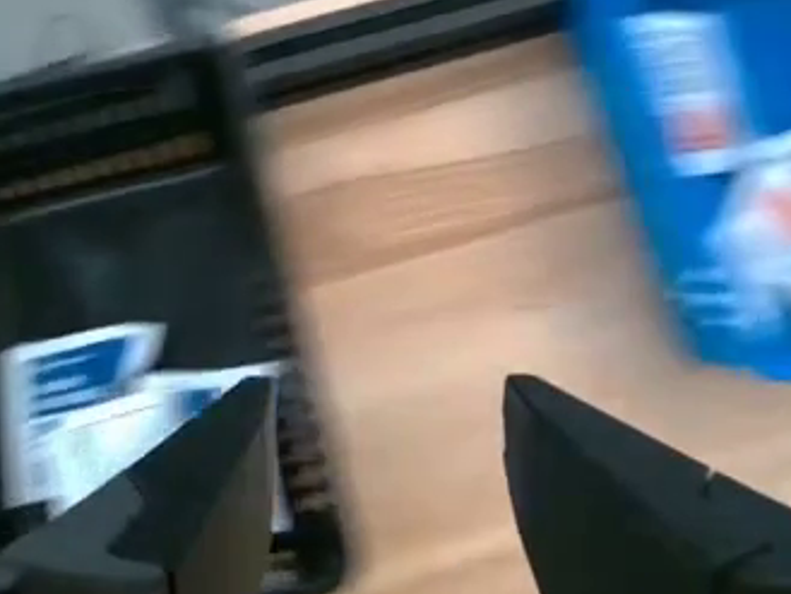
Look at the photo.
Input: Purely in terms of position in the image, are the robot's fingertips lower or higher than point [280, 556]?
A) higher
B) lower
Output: A
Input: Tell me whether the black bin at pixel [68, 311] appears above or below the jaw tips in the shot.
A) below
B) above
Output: B
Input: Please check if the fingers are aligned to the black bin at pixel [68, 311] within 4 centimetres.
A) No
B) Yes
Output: A
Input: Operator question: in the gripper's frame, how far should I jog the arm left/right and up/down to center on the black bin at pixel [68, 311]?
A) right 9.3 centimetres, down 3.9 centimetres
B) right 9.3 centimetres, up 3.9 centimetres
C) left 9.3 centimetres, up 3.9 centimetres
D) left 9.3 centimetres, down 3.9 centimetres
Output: D
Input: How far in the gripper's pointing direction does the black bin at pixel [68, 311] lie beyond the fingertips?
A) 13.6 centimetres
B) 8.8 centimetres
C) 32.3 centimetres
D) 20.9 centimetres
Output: A
